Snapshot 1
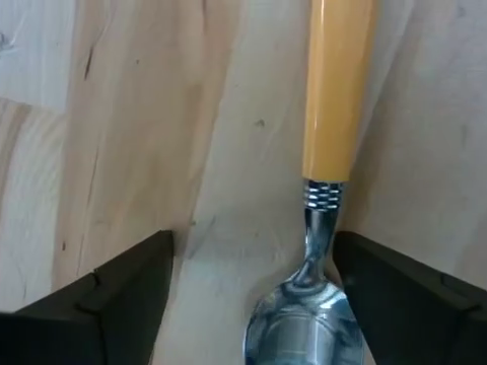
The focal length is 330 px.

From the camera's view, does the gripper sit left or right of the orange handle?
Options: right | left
left
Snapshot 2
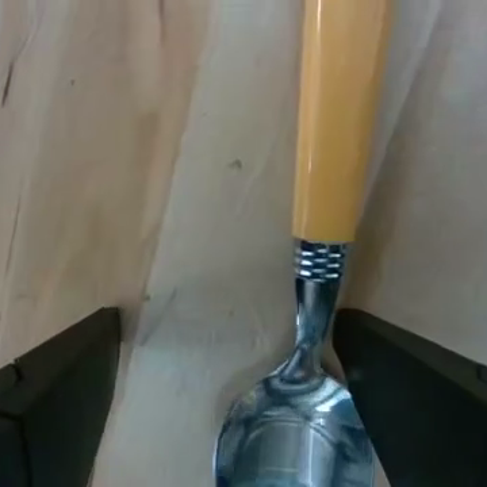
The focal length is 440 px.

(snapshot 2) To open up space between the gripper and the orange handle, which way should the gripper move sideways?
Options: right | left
left
